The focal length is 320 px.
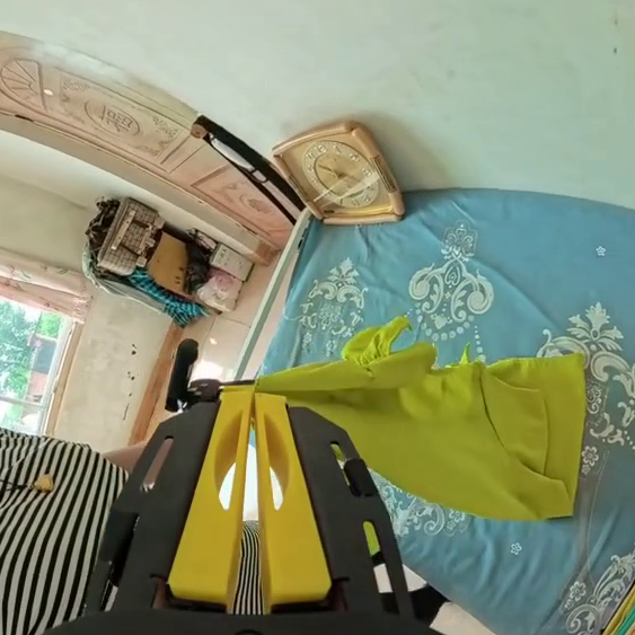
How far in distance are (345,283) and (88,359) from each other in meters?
2.979

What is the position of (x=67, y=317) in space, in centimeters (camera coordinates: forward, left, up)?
(243.6, 237.0, 13.7)

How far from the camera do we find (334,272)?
3.666 ft

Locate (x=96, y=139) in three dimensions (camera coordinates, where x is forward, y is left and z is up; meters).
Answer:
(1.389, 1.135, 1.101)

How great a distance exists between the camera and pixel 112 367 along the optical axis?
2854mm

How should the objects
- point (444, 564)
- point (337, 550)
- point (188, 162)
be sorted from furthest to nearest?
point (188, 162), point (444, 564), point (337, 550)

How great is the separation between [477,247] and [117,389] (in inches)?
135.80

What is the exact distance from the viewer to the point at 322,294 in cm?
110.9

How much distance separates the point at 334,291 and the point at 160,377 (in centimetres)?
283.5

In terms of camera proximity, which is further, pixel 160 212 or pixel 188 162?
pixel 160 212

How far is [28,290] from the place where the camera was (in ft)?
6.740

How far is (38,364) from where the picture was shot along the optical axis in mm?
2387

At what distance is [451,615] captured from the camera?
0.768m

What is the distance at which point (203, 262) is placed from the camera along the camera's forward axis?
2.547 m

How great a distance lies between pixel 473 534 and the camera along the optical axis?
0.517 metres

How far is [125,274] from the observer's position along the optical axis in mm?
2161

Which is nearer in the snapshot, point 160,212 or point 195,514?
point 195,514

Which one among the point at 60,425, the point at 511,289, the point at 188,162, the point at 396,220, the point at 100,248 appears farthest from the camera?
the point at 60,425

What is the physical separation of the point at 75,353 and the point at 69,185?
1.708 m

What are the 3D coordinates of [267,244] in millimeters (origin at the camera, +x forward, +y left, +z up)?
(2434, 362, 572)

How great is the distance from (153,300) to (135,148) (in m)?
1.374

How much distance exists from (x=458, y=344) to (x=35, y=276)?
3.033 meters
